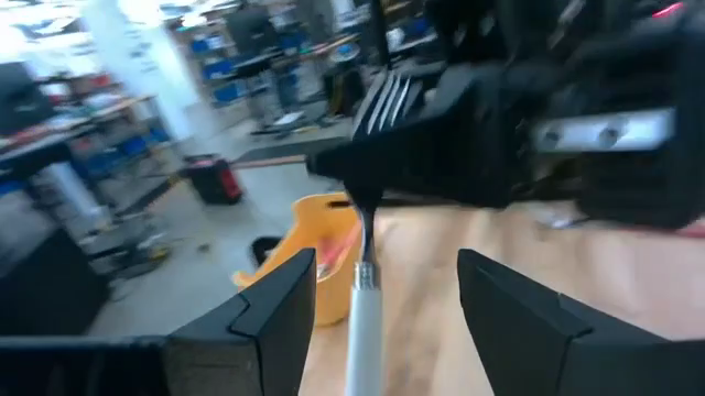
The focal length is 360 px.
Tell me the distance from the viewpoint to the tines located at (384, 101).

191 millimeters

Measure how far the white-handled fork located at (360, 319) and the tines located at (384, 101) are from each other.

113 millimeters

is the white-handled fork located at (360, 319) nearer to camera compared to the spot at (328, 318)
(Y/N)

Y

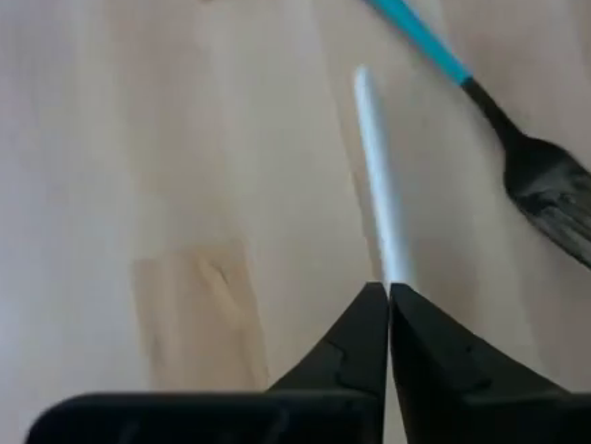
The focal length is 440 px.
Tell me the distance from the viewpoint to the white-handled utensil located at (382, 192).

152 millimeters

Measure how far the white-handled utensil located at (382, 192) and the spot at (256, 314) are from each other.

62 millimeters

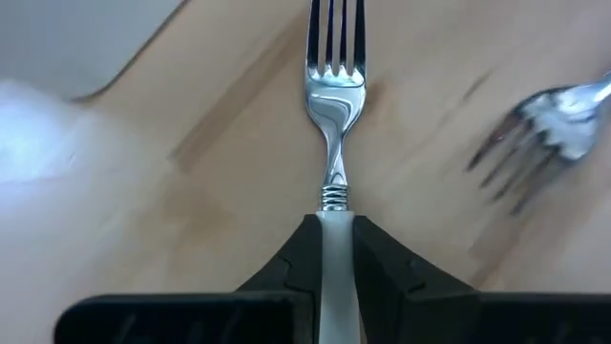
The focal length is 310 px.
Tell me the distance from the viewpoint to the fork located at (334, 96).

115 millimeters

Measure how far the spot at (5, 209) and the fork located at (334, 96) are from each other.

142 millimeters

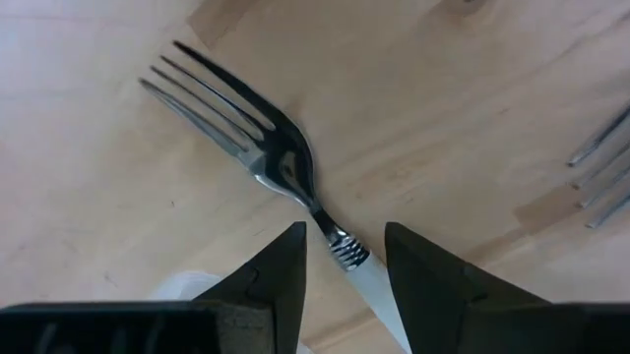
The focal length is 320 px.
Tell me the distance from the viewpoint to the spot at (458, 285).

63 millimeters

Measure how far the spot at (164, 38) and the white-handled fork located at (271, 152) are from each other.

48 millimeters

